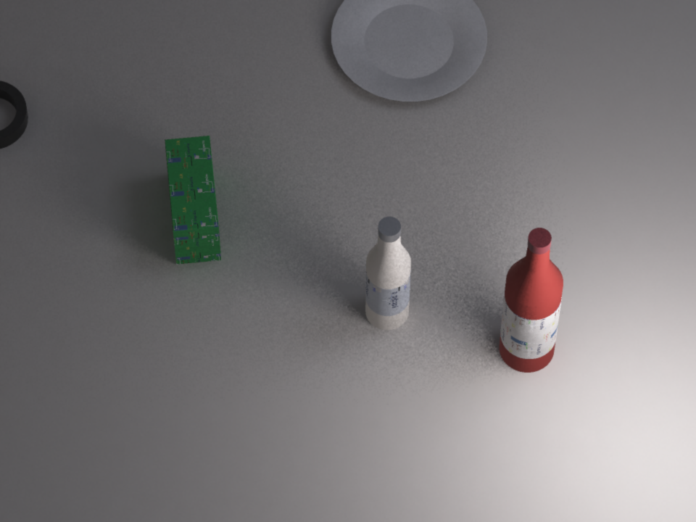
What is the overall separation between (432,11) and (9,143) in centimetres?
65.0

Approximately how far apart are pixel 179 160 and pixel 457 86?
43.5 centimetres

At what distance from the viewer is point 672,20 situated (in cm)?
421.1

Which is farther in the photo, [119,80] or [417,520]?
[119,80]

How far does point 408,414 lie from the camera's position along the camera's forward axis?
3.888 m

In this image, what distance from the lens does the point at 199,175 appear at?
396.7cm

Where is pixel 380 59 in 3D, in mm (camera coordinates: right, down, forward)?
(47, -293, 4171)

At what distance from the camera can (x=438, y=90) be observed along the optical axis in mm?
4132

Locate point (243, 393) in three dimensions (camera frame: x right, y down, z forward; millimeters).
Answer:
(-143, 180, 3904)

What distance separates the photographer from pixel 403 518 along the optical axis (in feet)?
12.503

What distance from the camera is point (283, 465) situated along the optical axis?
3849 mm

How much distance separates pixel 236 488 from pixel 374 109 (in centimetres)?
63.1

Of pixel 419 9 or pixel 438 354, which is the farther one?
pixel 419 9

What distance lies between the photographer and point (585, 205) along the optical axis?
13.298 feet

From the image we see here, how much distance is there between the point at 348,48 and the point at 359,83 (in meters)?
0.066

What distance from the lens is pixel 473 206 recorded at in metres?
4.052
